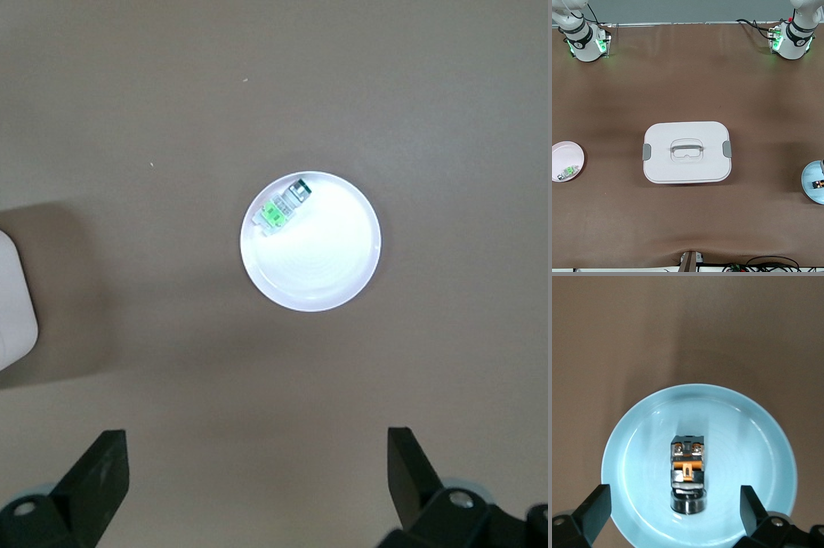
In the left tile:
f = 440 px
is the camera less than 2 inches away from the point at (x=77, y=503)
No
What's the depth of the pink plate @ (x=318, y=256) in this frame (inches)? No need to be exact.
23
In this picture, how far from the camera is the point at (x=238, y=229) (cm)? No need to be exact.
61
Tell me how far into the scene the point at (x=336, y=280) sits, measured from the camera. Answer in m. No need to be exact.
0.60
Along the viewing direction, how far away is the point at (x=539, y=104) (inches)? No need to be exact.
21
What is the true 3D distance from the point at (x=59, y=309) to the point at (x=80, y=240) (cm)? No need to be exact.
11
